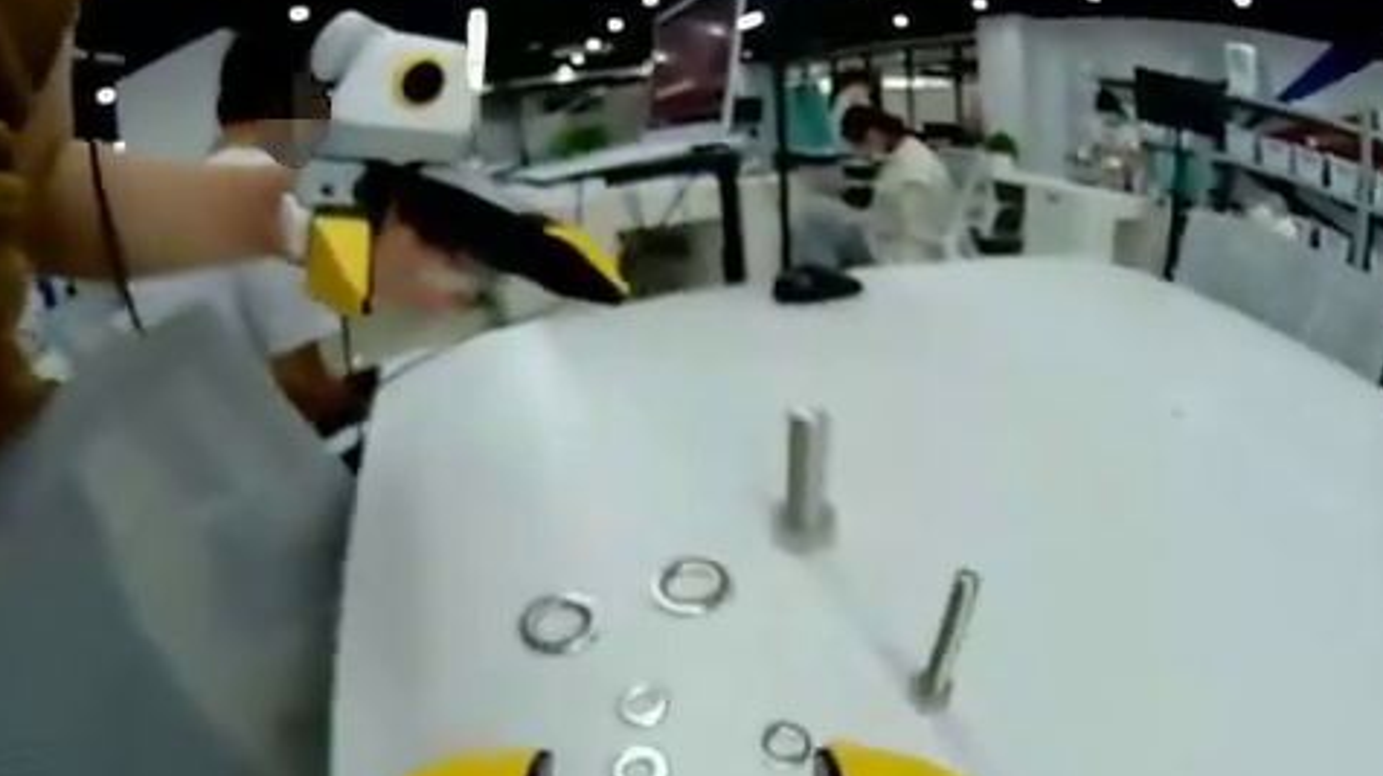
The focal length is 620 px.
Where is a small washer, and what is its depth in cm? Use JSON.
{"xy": [562, 620], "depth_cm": 25.6}
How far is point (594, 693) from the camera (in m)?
0.22
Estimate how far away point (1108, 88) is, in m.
2.95
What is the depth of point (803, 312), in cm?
58.8
